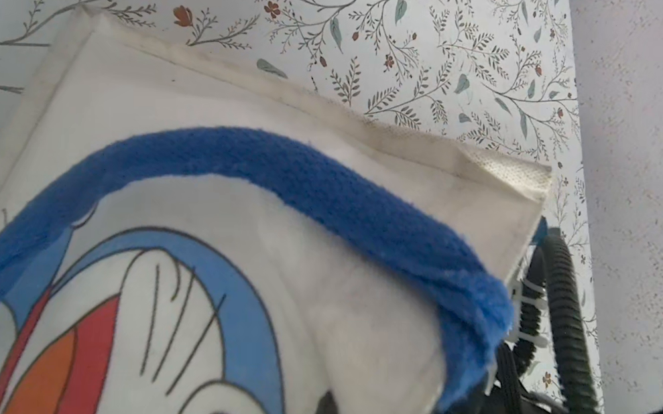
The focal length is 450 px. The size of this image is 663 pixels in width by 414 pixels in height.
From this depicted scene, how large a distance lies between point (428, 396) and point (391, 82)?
395 mm

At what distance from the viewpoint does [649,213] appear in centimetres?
66.1

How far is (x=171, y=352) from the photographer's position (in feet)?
0.41

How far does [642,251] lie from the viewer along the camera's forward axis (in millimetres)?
675

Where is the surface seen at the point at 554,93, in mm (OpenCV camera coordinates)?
(315, -151, 602)

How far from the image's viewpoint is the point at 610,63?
2.146 feet

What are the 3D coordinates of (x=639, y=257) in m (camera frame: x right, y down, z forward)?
(0.484, 0.073, 0.681)

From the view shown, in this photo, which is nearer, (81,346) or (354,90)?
(81,346)

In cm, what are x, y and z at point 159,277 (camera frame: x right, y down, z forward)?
(-4.8, 1.8, 13.4)

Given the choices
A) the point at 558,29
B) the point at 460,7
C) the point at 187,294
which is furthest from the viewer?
the point at 558,29

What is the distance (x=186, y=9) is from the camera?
343 millimetres

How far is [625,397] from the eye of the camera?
2.354 ft

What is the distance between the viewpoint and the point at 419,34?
1.544 feet

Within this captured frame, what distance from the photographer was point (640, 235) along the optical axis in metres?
0.68

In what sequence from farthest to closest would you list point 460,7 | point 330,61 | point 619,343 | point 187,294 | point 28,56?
point 619,343 > point 460,7 > point 330,61 > point 28,56 > point 187,294

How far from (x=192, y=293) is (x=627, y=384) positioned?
0.81 metres

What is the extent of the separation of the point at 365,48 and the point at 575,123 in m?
0.38

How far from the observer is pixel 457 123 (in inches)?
19.70

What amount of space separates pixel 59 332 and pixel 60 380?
0.52 inches

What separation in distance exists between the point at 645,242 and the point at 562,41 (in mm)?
321

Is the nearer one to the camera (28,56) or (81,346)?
(81,346)

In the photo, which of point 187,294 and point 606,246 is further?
point 606,246

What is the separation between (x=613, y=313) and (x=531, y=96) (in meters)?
0.39
